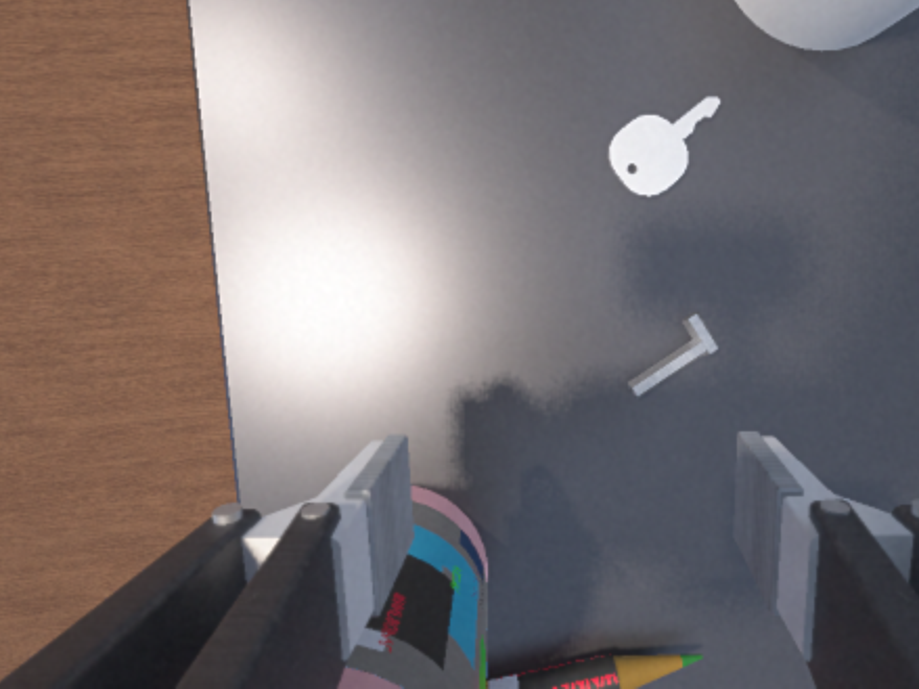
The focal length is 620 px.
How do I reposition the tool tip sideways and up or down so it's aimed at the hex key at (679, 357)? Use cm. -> 4.0 cm right / 0.8 cm up
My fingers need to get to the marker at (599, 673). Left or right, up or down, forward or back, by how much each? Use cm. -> 1.1 cm right / 10.3 cm down / 6.1 cm forward
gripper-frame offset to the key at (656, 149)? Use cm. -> 3.1 cm right / 8.2 cm up / 10.0 cm forward
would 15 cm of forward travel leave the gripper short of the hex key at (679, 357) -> nope
